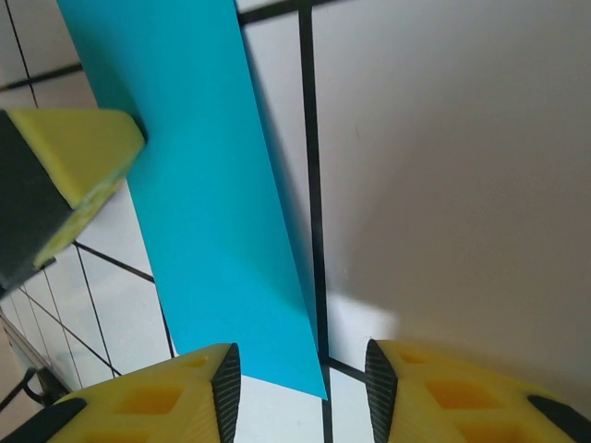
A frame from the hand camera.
1. How much farther forward along the gripper's pointing direction is the paper at (194, 185) than the fingertips? A rough figure will do.
57mm
2. Looking through the wrist camera, do I go up or down to face the paper at (194, 185) head-on?
up
3. Test item: indicate whether the paper at (194, 185) is located left or right of the gripper.
left
